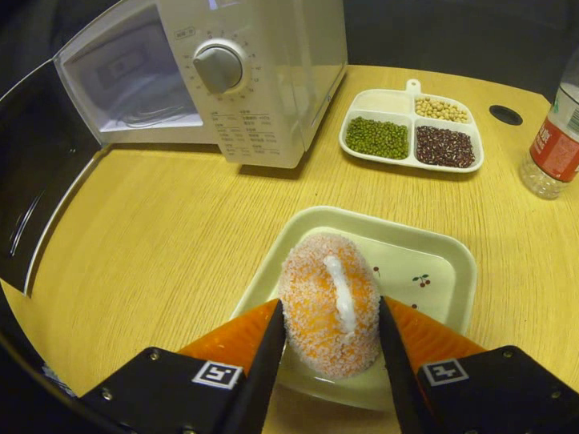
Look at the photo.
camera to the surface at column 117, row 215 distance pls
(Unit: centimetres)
27.7

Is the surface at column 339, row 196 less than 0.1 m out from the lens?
no

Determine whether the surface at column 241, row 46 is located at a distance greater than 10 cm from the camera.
yes

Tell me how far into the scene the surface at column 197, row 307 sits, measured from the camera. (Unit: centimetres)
19.5

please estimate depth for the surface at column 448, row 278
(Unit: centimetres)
16.1

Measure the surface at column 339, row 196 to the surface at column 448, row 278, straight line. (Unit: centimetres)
12.4

